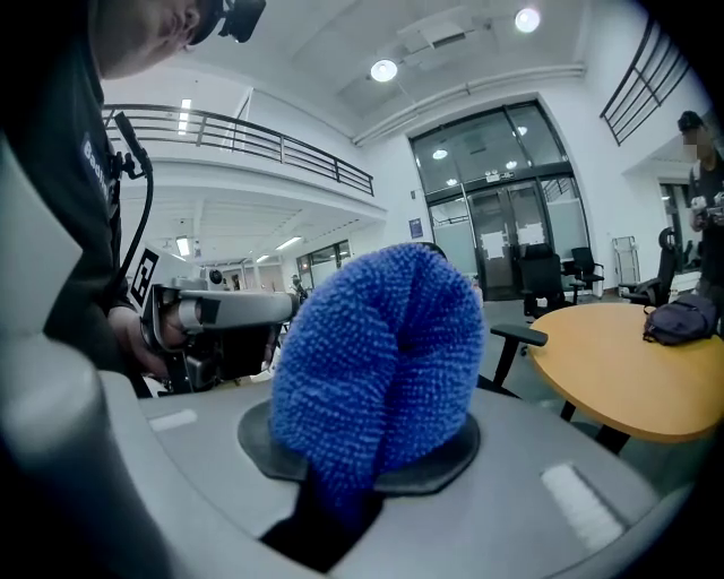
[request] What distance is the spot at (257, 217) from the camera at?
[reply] 300.1 centimeters
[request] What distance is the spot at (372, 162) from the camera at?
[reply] 417.5 centimeters
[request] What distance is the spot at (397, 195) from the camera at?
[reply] 395.1 centimeters
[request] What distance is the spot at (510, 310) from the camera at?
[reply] 254.5 centimeters
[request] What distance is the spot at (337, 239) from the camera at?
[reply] 534.2 centimeters
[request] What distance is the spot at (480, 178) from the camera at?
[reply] 295.9 centimeters
